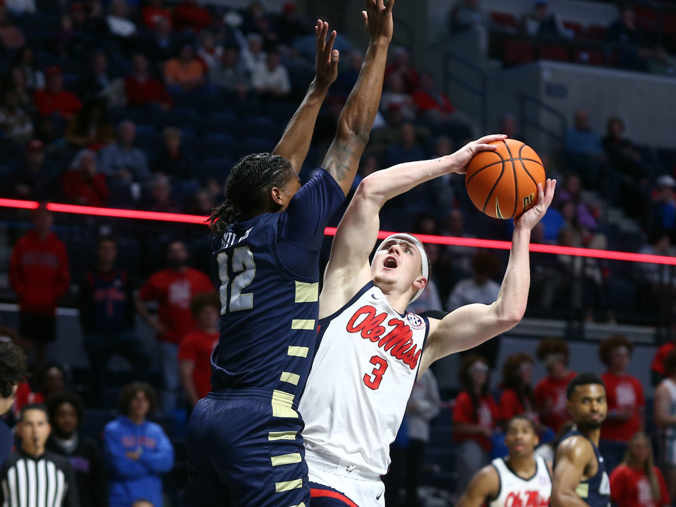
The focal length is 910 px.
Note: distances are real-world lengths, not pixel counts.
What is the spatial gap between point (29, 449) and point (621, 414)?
5.69m

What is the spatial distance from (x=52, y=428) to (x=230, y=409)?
4459 mm

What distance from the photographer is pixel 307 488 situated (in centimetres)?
332

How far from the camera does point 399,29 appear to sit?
726 inches

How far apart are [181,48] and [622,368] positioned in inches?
301

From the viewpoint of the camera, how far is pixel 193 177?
11054 mm

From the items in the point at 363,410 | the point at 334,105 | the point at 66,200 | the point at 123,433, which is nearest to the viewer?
the point at 363,410

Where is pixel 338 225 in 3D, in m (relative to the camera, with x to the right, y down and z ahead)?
(0.00, -0.12, 3.97)

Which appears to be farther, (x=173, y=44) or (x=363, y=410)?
(x=173, y=44)

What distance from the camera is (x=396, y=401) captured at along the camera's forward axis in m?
3.91

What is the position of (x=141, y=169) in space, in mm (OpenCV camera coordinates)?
(-2249, -958, 10461)

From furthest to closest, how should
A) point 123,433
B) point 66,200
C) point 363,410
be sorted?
point 66,200 > point 123,433 > point 363,410

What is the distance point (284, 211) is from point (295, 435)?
0.81 m

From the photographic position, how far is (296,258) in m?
3.31

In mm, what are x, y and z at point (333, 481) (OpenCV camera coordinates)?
(-20, 923, 3686)

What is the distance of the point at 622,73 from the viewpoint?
16.9 meters

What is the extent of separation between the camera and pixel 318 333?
3926mm

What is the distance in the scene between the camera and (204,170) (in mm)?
11209

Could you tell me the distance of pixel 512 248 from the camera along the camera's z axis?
4089mm

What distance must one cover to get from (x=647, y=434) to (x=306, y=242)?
7.74 metres

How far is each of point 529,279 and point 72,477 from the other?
4.12 meters

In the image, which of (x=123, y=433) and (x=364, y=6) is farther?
(x=364, y=6)

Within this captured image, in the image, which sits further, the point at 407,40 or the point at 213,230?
the point at 407,40
